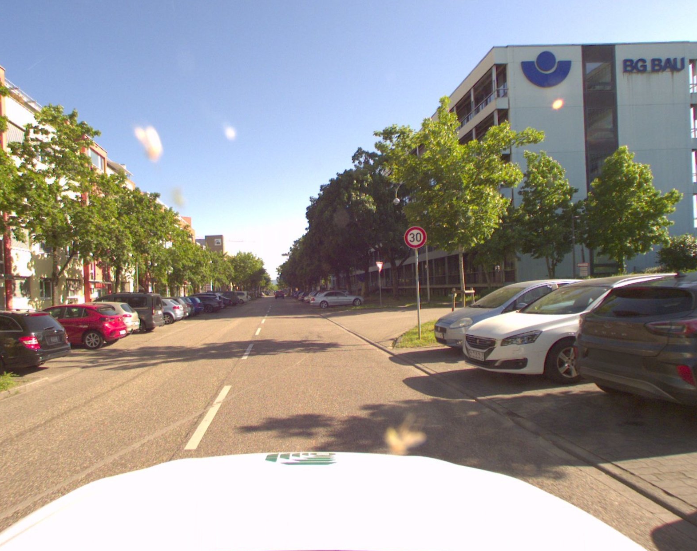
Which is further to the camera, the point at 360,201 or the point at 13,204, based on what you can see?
the point at 360,201

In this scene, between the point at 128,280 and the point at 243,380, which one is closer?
the point at 243,380

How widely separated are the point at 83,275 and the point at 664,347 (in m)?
40.6

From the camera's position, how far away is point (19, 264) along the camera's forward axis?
85.7 ft

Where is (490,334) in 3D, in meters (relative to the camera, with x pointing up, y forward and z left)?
(-0.93, 7.12, -2.18)

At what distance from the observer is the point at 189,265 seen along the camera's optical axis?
49749mm

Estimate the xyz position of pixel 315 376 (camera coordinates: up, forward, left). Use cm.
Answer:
(-181, 776, 64)

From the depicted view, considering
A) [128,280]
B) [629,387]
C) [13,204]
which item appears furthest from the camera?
[128,280]

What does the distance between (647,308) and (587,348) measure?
2.51ft

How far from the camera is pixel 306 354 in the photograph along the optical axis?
10555 mm

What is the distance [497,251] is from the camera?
2898cm

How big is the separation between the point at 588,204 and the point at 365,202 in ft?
46.9

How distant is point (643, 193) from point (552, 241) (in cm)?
595

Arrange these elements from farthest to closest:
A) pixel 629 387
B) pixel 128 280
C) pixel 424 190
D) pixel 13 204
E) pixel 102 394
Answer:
pixel 128 280
pixel 13 204
pixel 424 190
pixel 102 394
pixel 629 387

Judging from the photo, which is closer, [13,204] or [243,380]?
[243,380]

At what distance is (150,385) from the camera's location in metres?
7.27

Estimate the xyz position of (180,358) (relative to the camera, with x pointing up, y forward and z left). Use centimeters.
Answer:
(-208, 1040, 429)

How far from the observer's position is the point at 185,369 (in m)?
8.88

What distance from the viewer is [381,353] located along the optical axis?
421 inches

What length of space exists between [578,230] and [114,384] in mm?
29062

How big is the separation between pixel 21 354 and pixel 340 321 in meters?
14.6

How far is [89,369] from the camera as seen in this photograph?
30.5 ft

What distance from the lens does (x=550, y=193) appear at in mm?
30126
